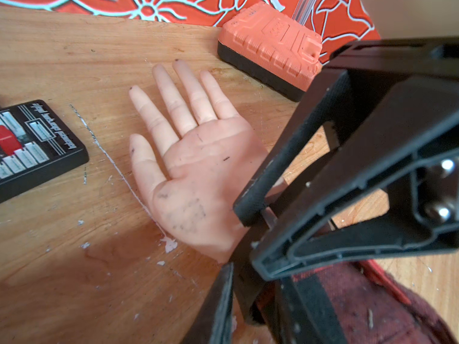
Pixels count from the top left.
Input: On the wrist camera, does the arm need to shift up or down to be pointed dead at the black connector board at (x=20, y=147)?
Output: up
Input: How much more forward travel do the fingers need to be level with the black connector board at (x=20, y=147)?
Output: approx. 0.079 metres
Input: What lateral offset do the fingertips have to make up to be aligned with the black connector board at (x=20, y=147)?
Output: 0.177 metres to the left
